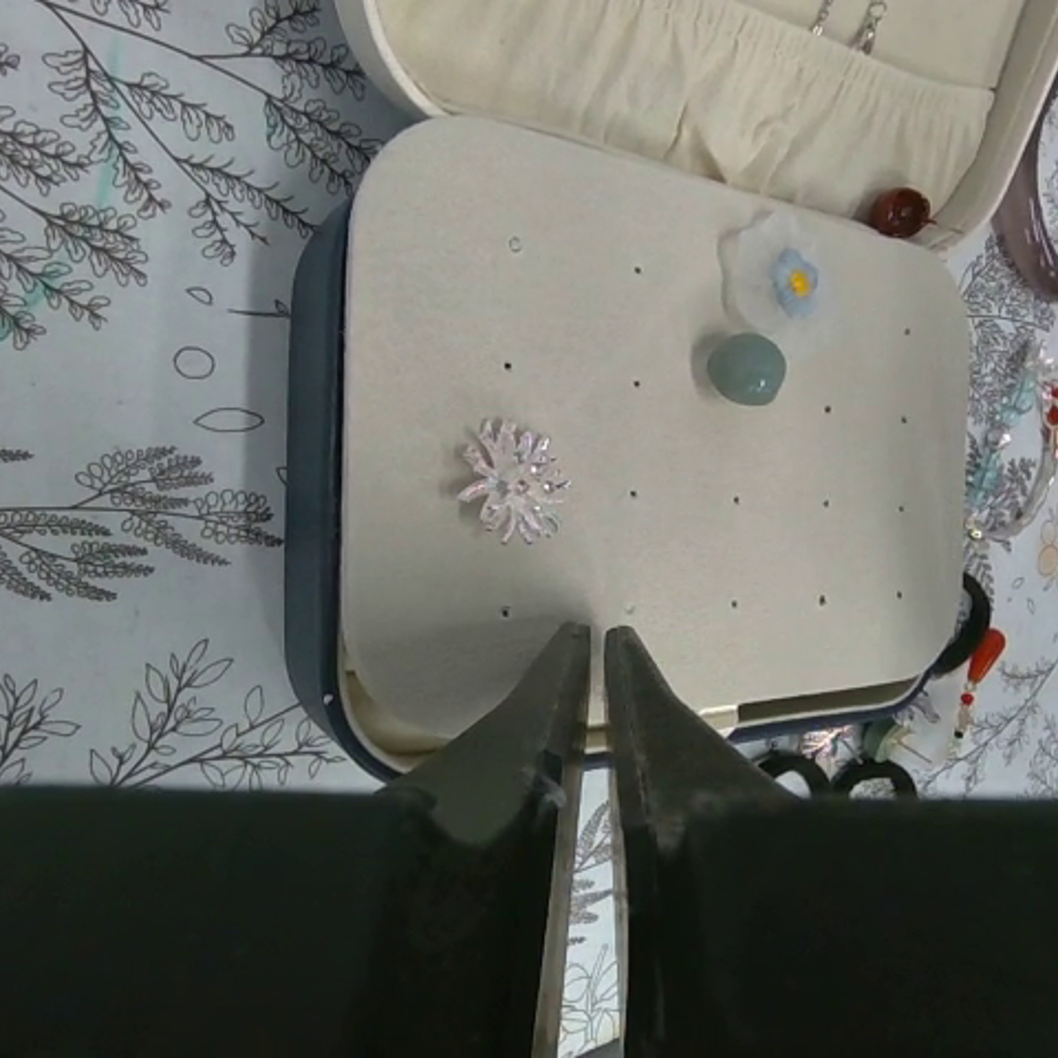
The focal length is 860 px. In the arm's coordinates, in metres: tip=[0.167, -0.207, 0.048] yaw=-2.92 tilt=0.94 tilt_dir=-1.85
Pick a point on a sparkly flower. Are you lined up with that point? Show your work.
Sparkly flower: pixel (516, 483)
Where the gripper would land if lowered straight down: (482, 613)
Offset right in the image ≈ -0.011 m, ignoring height (the point only appears right of the landing spot because of the viewpoint)
Offset up in the image ≈ 0.028 m
Image right, in the arm's axes = (cos(yaw), sin(yaw)) = (cos(-2.92), sin(-2.92)) = (-0.976, -0.220)
Image up, in the arm's axes = (-sin(yaw), cos(yaw)) = (0.220, -0.976)
Move = offset right · image right + offset up · image up = -0.011 · (-0.976, -0.220) + 0.028 · (0.220, -0.976) = (0.017, -0.025) m
New position = tip + move = (0.167, -0.207) + (0.017, -0.025) = (0.184, -0.232) m
Distance to move = √(0.017² + (-0.025)²) = 0.030 m
Lined up (within 0.02 m)? 0.030 ≥ 0.02, so no
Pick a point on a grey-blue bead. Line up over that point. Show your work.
Grey-blue bead: pixel (746, 366)
Where the gripper would land if lowered straight down: (482, 613)
Offset right in the image ≈ 0.034 m
Offset up in the image ≈ 0.050 m
Image right, in the arm's axes = (cos(yaw), sin(yaw)) = (cos(-2.92), sin(-2.92)) = (-0.976, -0.220)
Image up, in the arm's axes = (-sin(yaw), cos(yaw)) = (0.220, -0.976)
Move = offset right · image right + offset up · image up = 0.034 · (-0.976, -0.220) + 0.050 · (0.220, -0.976) = (-0.022, -0.056) m
New position = tip + move = (0.167, -0.207) + (-0.022, -0.056) = (0.145, -0.263) m
Distance to move = √((-0.022)² + (-0.056)²) = 0.060 m
Lined up before moving (within 0.02 m)? 0.060 ≥ 0.02, so no
